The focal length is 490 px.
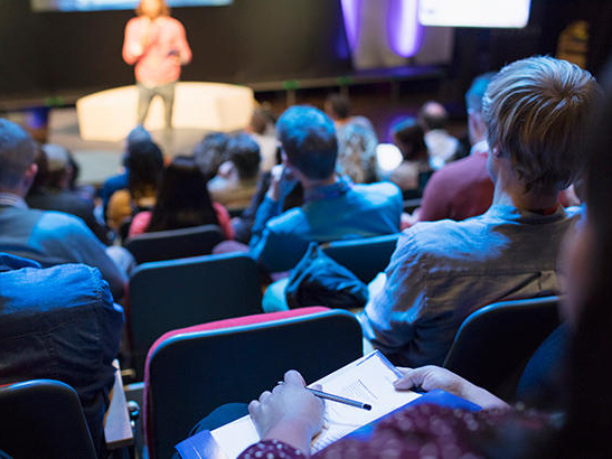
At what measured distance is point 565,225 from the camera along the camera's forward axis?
3.84 ft

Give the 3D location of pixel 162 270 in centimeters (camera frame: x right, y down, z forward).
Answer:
(-49, 14, 171)

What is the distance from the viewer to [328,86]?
8915 mm

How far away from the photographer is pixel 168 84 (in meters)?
6.12

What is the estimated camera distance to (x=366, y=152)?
9.69ft

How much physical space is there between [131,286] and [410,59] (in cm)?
772

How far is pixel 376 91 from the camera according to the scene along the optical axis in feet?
30.0

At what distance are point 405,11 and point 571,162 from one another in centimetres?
750

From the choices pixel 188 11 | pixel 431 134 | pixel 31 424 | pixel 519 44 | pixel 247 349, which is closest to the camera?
pixel 31 424

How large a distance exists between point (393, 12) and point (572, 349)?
325 inches

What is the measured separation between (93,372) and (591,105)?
1.21 meters

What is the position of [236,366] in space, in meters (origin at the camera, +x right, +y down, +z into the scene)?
(-0.15, 0.30, 1.09)

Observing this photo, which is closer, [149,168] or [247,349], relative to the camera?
[247,349]

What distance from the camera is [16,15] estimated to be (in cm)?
739

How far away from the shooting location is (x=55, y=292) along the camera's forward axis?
980 mm

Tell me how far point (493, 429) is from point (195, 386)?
0.71 m

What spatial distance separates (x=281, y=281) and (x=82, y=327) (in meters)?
0.83

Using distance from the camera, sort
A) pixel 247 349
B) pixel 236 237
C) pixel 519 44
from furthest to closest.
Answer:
pixel 519 44 > pixel 236 237 > pixel 247 349

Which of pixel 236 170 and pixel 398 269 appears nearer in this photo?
pixel 398 269

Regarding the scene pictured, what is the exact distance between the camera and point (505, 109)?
1.13m

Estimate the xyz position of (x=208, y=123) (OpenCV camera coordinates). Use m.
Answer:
(-1.34, -1.45, 6.80)

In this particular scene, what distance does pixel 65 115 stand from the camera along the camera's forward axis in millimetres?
7277

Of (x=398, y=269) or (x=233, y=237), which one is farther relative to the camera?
(x=233, y=237)
